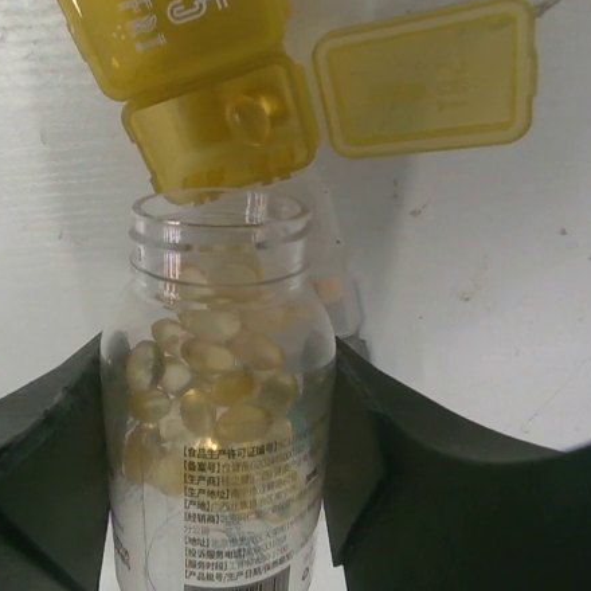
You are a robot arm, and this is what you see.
What's the along-axis gap between the gripper tips and the yellow container at 177,26? Give it in m. Format: JSON
=> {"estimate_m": 0.019}
How far into the scene is the bottle at 219,341, counting from the camera? Give it in m. Format: JSON
=> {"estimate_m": 0.097}
What side-to-side motion aligns the claw with the yellow container at 177,26? Give it in m. Format: JSON Use signs: + is right.
=> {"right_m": -0.007}
